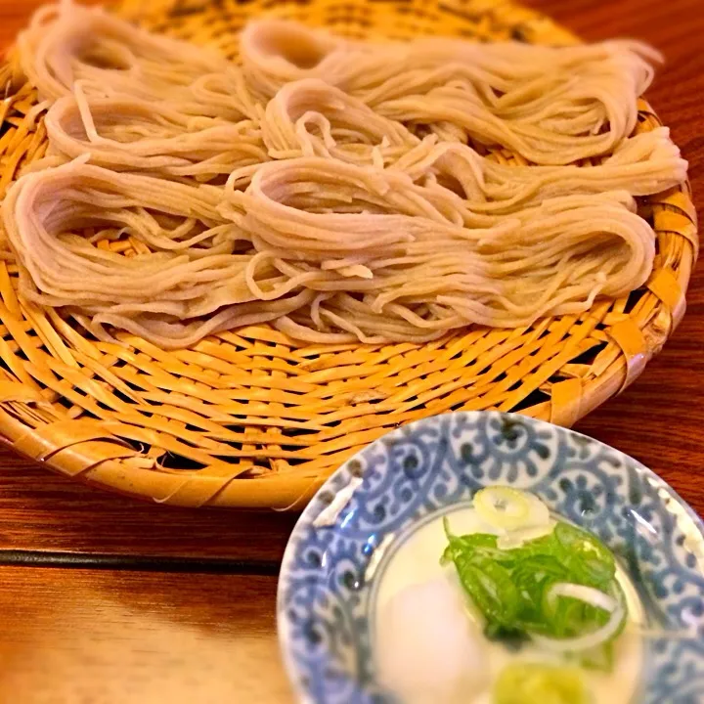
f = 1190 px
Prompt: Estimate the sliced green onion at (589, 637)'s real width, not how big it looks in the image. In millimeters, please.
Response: 21 millimeters.

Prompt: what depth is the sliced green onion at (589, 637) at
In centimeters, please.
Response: 27 centimeters.

